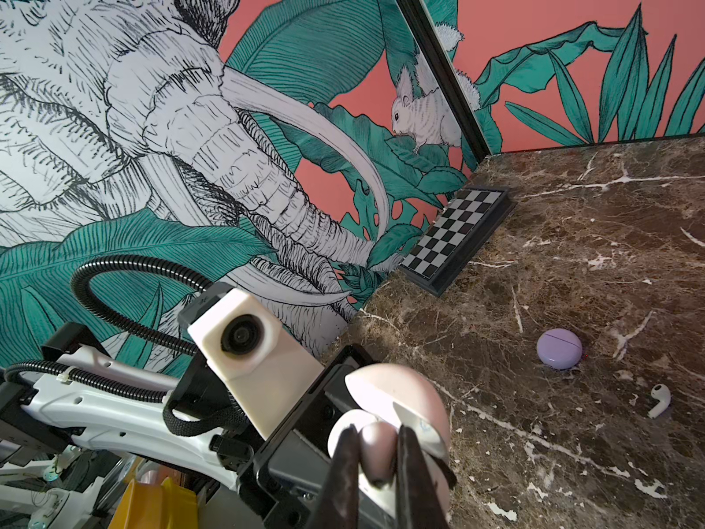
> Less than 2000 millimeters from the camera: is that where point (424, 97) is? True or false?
True
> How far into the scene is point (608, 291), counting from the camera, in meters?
0.367 meters
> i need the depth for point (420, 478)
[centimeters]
6.7 centimeters
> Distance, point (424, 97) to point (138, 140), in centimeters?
61.1 centimeters
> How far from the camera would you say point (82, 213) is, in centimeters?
53.9 centimeters
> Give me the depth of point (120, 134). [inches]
21.1 inches
